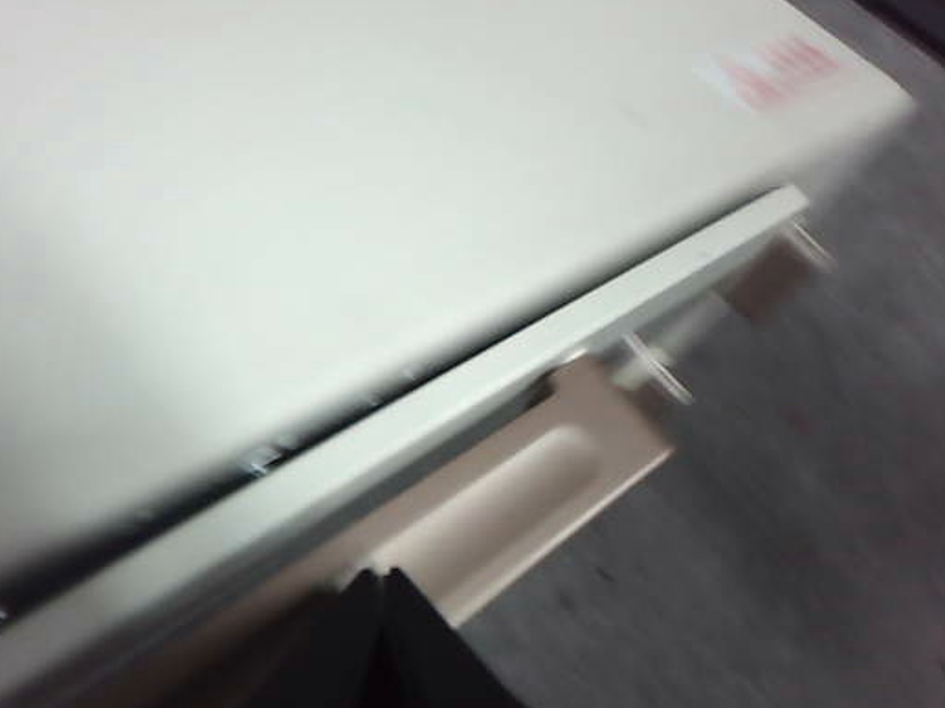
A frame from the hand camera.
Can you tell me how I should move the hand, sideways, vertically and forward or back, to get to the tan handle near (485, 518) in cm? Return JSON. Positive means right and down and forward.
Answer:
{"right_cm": 1.6, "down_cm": -0.3, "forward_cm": 1.7}
